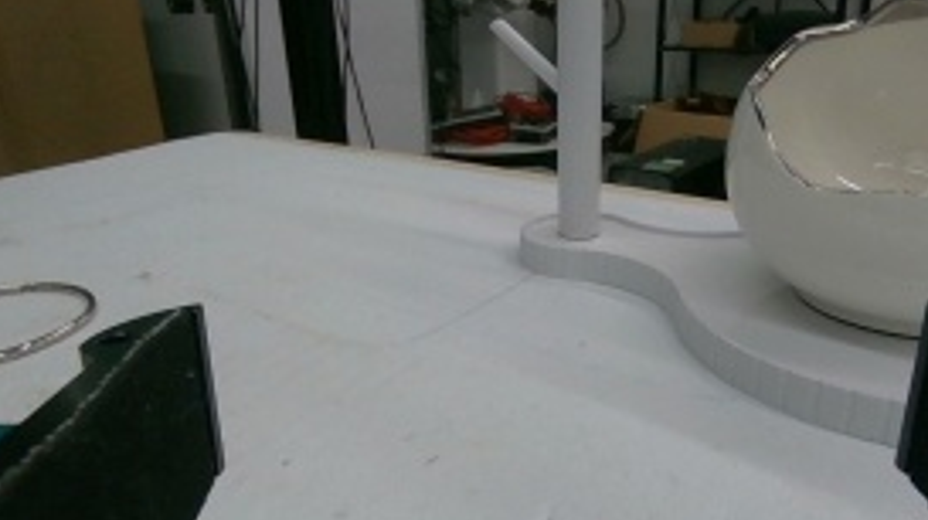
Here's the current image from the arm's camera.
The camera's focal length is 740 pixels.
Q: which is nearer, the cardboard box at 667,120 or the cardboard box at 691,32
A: the cardboard box at 667,120
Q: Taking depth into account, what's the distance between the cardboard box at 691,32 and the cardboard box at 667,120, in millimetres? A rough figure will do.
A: 664 millimetres
